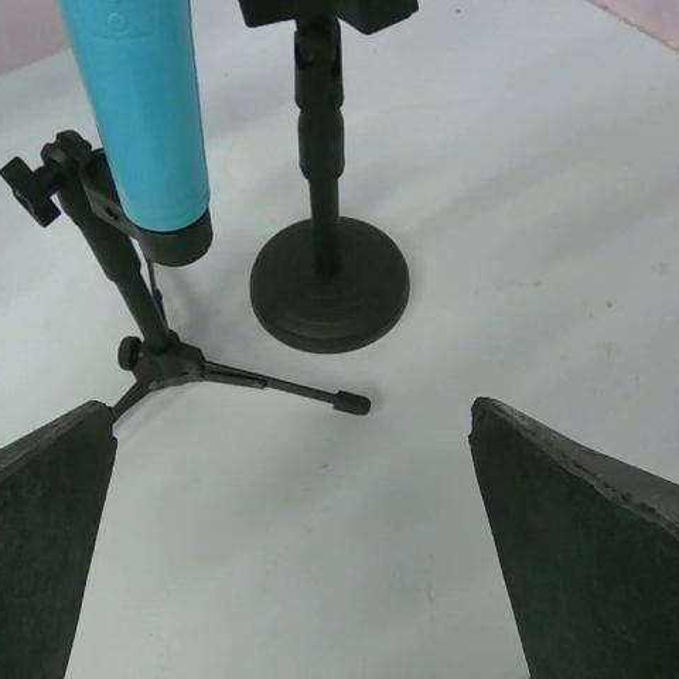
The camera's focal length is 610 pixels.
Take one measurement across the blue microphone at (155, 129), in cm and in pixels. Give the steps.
Physical size ≈ 3.0 cm
Opposite edges: (100, 135), (202, 124)
Apparent size = √((202 − 100)² + (135 − 124)²) = 103 px
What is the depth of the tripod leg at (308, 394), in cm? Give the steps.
Physical size ≈ 10.5 cm
Opposite edges: (204, 370), (369, 408)
Apparent size = √((369 − 204)² + (408 − 370)²) = 169 px
Distance = focal length × physical size / apparent size = 610 × 10.5 / 169 = 37.9 cm
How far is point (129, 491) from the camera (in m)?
0.362
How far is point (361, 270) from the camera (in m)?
0.412
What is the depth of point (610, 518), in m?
0.085
